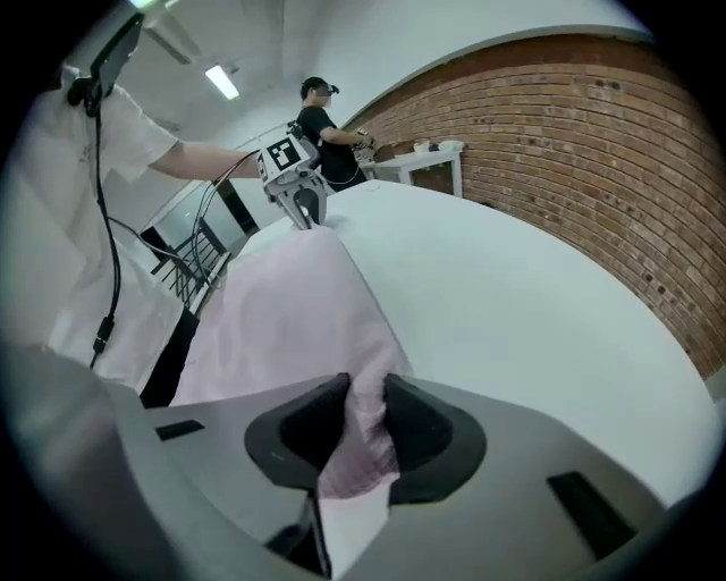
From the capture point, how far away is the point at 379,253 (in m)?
0.235

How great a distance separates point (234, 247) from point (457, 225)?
5933 millimetres

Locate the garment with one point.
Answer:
(289, 312)

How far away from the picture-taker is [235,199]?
12.022 feet

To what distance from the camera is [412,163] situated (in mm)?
967

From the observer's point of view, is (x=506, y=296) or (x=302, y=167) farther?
(x=302, y=167)

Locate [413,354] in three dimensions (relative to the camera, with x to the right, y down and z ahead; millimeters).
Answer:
(36, 47, 125)

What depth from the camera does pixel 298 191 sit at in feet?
1.011

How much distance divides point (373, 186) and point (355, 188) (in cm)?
9.9

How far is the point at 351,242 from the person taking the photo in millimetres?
284

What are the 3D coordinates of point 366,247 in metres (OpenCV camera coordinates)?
(0.001, -0.070, 0.256)

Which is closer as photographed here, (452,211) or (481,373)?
(481,373)

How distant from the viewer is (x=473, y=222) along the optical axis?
22.7cm

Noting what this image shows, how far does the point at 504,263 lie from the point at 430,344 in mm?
129

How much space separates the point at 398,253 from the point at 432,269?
56mm

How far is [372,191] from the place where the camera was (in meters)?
0.514

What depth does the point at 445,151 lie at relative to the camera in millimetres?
1009

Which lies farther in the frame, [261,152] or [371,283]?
[261,152]

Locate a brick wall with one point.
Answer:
[591,146]
